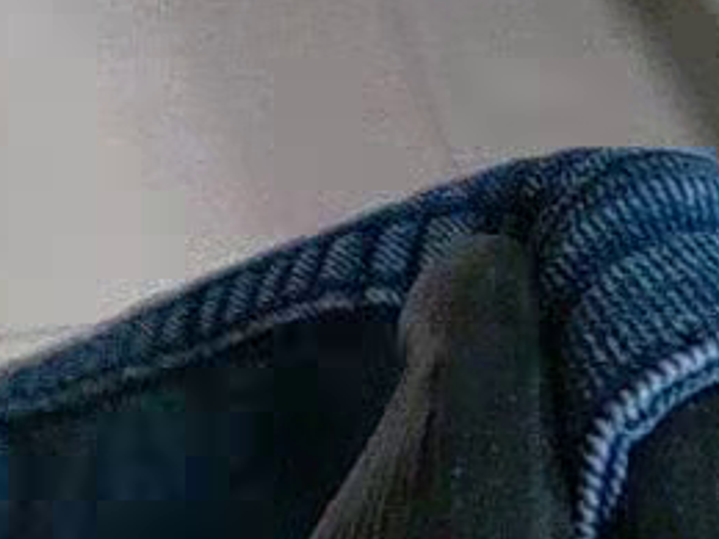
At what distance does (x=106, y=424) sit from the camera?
14.2 cm

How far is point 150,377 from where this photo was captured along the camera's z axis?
0.136m

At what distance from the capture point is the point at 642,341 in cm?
6.6

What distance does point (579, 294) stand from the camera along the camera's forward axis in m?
0.073

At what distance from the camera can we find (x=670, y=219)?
0.076m

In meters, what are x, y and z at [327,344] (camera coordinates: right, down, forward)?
(-0.003, 0.008, 0.120)

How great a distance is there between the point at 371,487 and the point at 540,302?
1.9 cm

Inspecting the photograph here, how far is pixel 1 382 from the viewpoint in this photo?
167 millimetres

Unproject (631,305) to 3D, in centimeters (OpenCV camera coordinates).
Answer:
(1.7, 0.2, 6.8)

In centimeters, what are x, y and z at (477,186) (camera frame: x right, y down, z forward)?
(1.2, -0.9, 11.5)

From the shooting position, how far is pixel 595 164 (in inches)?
3.62

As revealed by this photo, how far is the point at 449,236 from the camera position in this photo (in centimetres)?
10.7

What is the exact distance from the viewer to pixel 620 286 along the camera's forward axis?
7.0 centimetres
